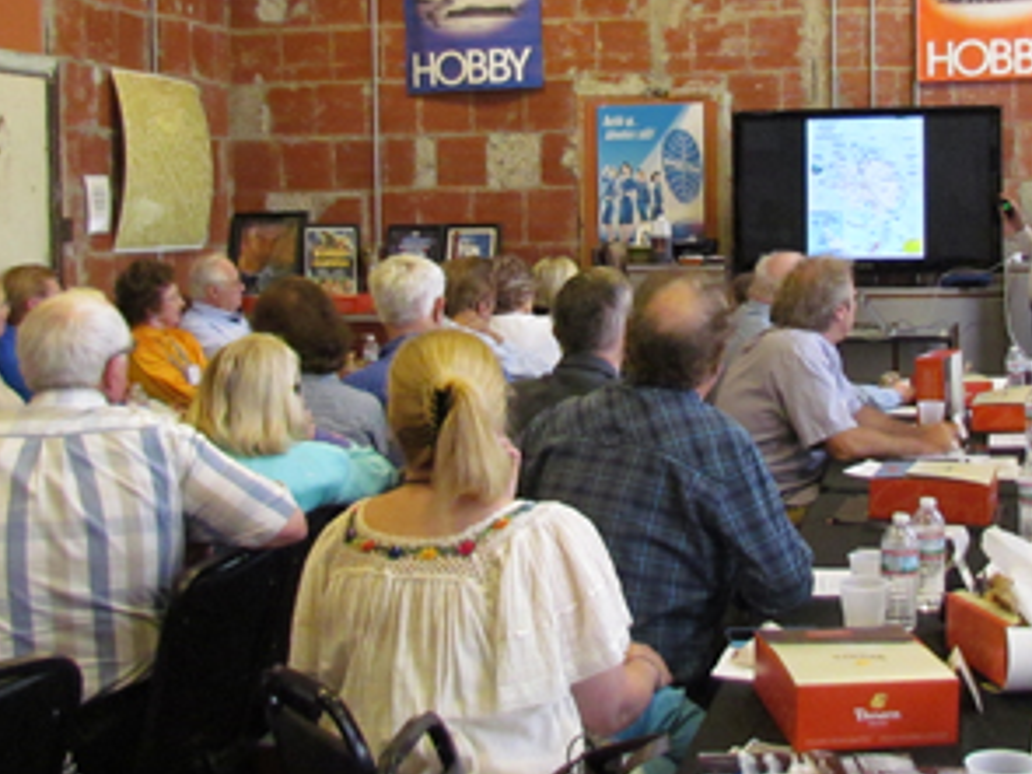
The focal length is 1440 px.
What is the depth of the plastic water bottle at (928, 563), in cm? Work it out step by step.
Edge pixels: (928, 496), (935, 614)
Actual span ≈ 23.1 cm
Span in pixels = √((935 − 928)² + (614 − 496)²) = 118 px
Distance = focal length × actual span ÷ span in pixels = 1440 × 23.1 ÷ 118 = 281.9 cm
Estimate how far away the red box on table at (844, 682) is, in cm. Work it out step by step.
Edge pixels: (754, 690), (960, 689)
Actual span ≈ 28.3 cm
Span in pixels = √((960 − 754)² + (690 − 689)²) = 206 px
Distance = focal length × actual span ÷ span in pixels = 1440 × 28.3 ÷ 206 = 197.8 cm
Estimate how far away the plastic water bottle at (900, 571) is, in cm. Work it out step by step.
Edge pixels: (901, 512), (901, 627)
Actual span ≈ 20.6 cm
Span in pixels = 627 − 512 = 115 px
Distance = focal length × actual span ÷ span in pixels = 1440 × 20.6 ÷ 115 = 257.9 cm
